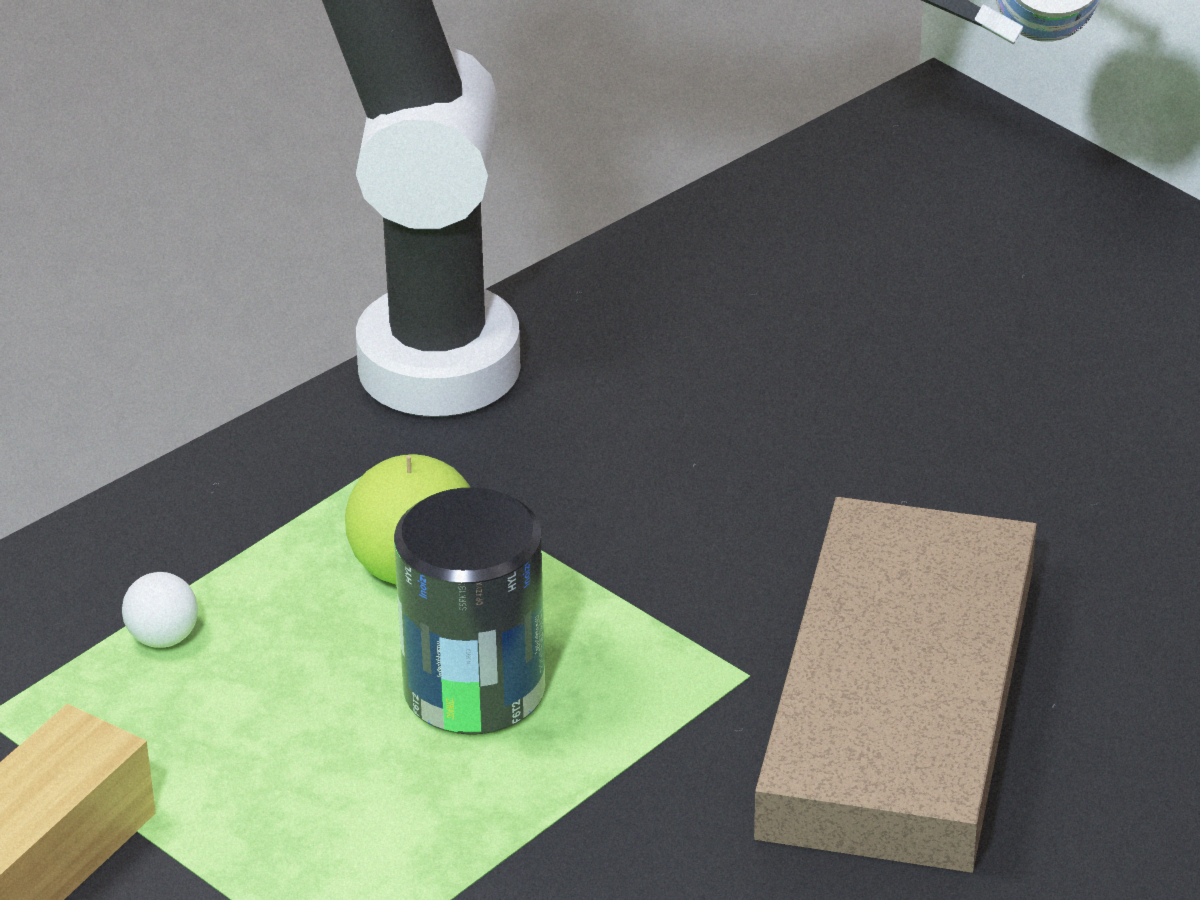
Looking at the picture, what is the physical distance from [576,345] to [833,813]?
44.3 cm

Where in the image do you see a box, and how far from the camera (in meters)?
(897, 685), 1.747 meters

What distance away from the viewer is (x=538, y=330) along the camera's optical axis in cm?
204.8

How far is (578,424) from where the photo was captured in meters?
1.98

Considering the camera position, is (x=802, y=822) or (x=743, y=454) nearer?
(x=802, y=822)

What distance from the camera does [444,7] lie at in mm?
3578

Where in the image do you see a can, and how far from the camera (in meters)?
(470, 610), 1.714 meters

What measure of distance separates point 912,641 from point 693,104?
5.620 feet

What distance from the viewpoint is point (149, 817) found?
1.72m

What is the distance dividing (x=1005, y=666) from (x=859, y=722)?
87 millimetres

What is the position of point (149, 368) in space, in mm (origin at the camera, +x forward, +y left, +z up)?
(3091, 404, 73)

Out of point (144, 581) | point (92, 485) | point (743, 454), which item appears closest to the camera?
point (144, 581)

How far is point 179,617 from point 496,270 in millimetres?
1429

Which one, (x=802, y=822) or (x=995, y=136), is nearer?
(x=802, y=822)

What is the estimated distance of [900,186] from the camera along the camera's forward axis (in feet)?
7.10

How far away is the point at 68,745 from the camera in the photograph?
66.73 inches

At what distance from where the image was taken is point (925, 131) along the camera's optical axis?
87.18 inches

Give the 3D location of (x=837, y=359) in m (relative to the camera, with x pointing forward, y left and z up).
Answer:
(2.023, -0.139, 0.053)

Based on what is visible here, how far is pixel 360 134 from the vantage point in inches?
133.46
